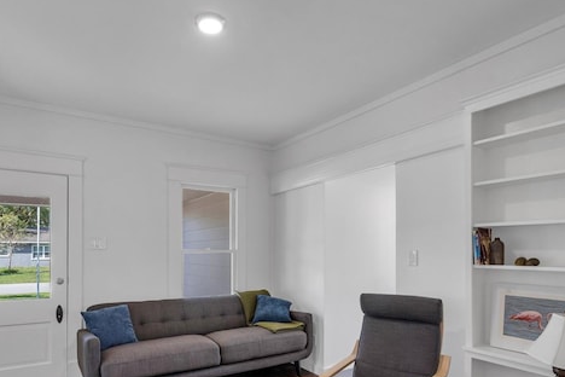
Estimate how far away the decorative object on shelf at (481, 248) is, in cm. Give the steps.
Opposite edges: (481, 227), (481, 264)
Physical span ≈ 23.9 cm
Apparent span = 264 - 227 = 37 px
Focal length ≈ 380 px
Distance from the camera = focal length · physical span / apparent span = 380 · 23.9 / 37 = 245.5 cm
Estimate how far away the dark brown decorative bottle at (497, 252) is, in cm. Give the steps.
Opposite edges: (497, 237), (496, 265)
Physical span ≈ 17.7 cm
Apparent span = √((497 - 496)² + (265 - 237)²) = 28 px
Distance from the camera = focal length · physical span / apparent span = 380 · 17.7 / 28 = 240.2 cm
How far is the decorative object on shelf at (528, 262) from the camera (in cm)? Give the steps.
Opposite edges: (514, 261), (540, 261)
Physical span ≈ 15.7 cm
Apparent span = 540 - 514 = 26 px
Distance from the camera = focal length · physical span / apparent span = 380 · 15.7 / 26 = 229.5 cm
